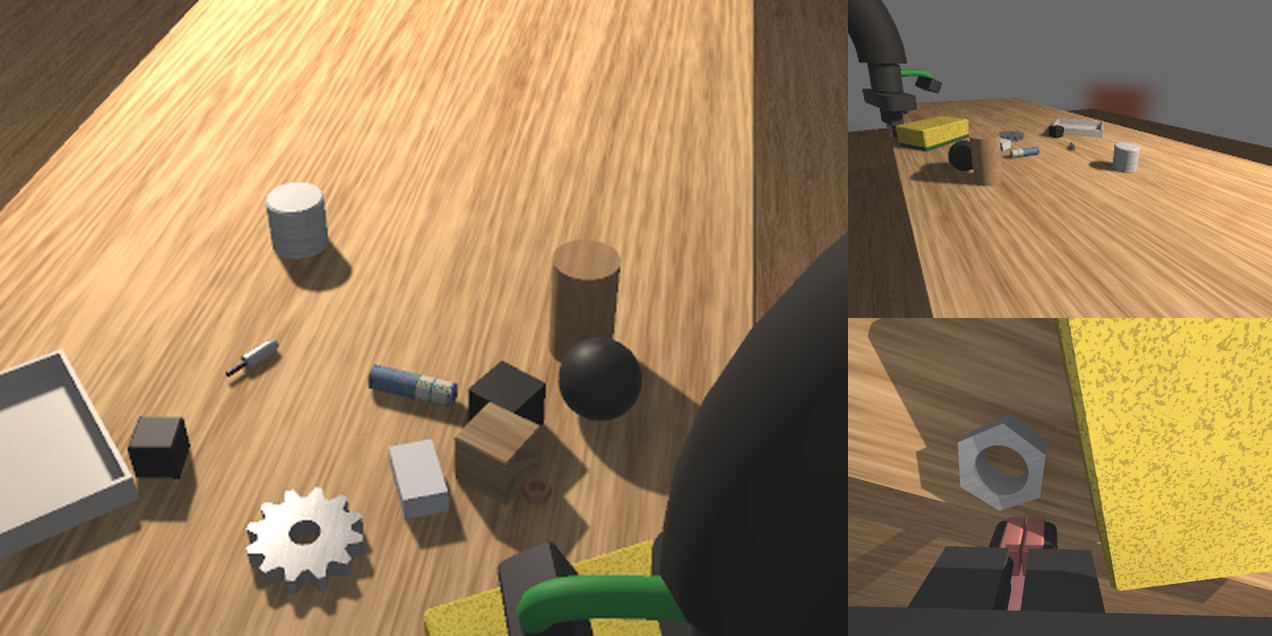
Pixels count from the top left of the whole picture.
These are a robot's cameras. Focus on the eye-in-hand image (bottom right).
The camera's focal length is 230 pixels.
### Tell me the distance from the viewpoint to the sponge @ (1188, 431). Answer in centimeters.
5.7 centimeters from the camera.

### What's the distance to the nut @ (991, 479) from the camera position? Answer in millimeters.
The camera is 96 millimeters from the nut @ (991, 479).

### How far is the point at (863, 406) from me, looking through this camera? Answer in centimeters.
Roughly 9.1 centimeters.

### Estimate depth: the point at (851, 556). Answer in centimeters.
Roughly 137.0 centimeters from the viewpoint.

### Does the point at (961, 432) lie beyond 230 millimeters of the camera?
No

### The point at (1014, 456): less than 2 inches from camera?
No

